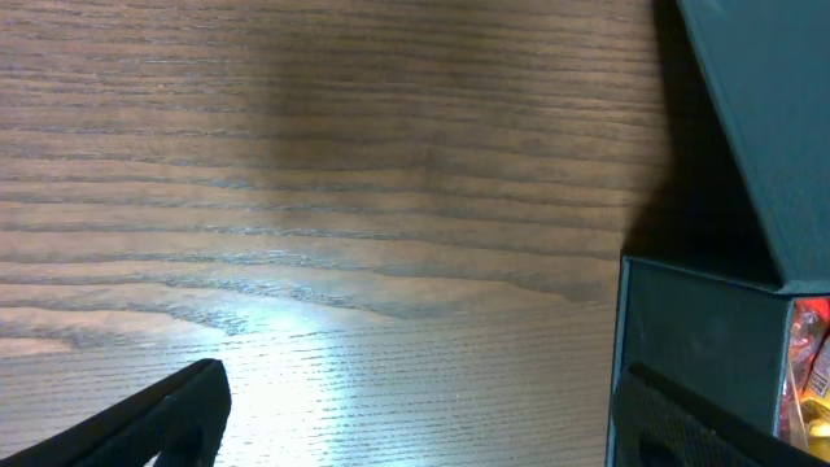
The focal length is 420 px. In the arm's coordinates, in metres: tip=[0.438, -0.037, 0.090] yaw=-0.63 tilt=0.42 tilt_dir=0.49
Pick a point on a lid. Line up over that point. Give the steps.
Lid: pixel (759, 39)
Where the gripper would land: (375, 290)
Offset right in the image ≈ 0.154 m
Offset up in the image ≈ 0.109 m
Image right, in the arm's axes = (cos(yaw), sin(yaw)) = (cos(-0.63), sin(-0.63)) = (0.808, -0.589)
Image up, in the arm's axes = (-sin(yaw), cos(yaw)) = (0.589, 0.808)
Move = offset right * image right + offset up * image up = 0.154 * (0.808, -0.589) + 0.109 * (0.589, 0.808) = (0.189, -0.003) m
New position = tip + move = (0.438, -0.037) + (0.189, -0.003) = (0.627, -0.040) m
Length of the move = sqrt(0.189^2 + (-0.003)^2) = 0.189 m
Lined up to begin with (within 0.02 m)? 0.189 >= 0.02, so no
